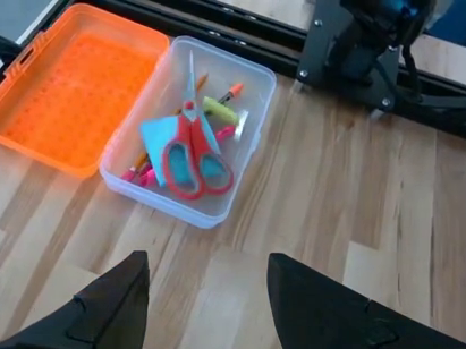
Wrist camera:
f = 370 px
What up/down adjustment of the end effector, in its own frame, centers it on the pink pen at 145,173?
Down: 0.044 meters
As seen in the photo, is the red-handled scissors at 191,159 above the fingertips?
Yes
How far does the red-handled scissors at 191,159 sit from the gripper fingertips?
Approx. 0.273 meters
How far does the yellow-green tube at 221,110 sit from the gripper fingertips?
Approx. 0.348 meters
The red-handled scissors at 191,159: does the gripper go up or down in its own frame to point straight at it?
Down
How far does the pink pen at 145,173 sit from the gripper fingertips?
Approx. 0.287 meters
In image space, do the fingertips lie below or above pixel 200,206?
Below
